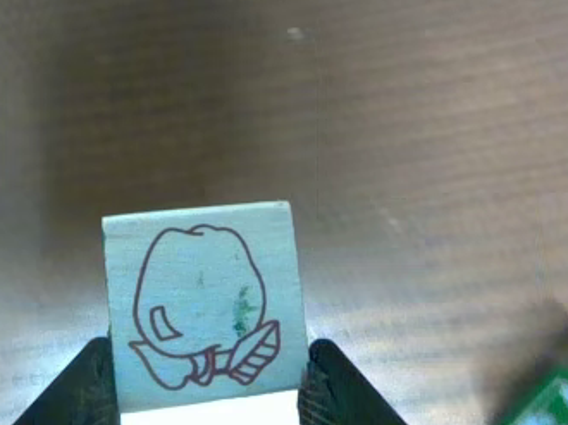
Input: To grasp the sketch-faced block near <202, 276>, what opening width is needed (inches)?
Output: Probably around 1.1 inches.
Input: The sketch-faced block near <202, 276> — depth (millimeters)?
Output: It's about 84 millimeters away.
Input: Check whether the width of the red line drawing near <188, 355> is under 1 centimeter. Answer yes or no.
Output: no
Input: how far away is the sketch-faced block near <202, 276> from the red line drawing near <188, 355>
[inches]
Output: Estimated: 0.5 inches.
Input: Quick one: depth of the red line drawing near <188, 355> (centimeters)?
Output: About 8.2 centimeters.
